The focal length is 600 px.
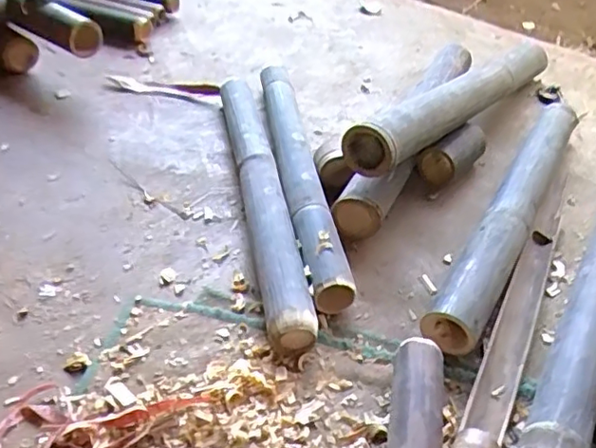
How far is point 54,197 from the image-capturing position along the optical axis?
948mm

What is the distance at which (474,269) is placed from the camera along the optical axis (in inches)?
31.17

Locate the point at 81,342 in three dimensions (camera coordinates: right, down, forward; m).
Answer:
(-0.273, 0.149, 0.753)

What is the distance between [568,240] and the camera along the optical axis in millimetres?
956

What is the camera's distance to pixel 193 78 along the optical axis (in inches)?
50.28

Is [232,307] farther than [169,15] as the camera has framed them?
No

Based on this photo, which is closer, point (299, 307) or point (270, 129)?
point (299, 307)

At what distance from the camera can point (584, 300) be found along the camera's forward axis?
771mm

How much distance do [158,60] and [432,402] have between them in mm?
972

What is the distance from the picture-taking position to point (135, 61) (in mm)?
1299

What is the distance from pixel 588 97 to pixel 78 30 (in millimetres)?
1101

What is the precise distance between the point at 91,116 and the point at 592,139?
38.91 inches

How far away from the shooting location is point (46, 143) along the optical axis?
3.524 feet

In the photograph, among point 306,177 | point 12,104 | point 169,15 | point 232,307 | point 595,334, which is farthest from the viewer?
point 169,15

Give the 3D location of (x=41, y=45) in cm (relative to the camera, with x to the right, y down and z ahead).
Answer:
(-51.0, -35.5, 118.8)

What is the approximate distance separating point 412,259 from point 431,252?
0.04 m

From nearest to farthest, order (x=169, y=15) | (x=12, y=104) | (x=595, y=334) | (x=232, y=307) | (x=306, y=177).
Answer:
1. (x=595, y=334)
2. (x=232, y=307)
3. (x=306, y=177)
4. (x=12, y=104)
5. (x=169, y=15)

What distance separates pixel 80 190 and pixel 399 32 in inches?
36.34

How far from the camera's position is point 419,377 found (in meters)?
0.66

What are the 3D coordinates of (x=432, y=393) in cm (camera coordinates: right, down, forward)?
(14.6, 18.5, 65.2)

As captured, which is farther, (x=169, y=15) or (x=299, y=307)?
(x=169, y=15)

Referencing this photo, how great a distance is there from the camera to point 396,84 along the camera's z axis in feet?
4.34

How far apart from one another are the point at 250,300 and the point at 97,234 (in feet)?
0.87
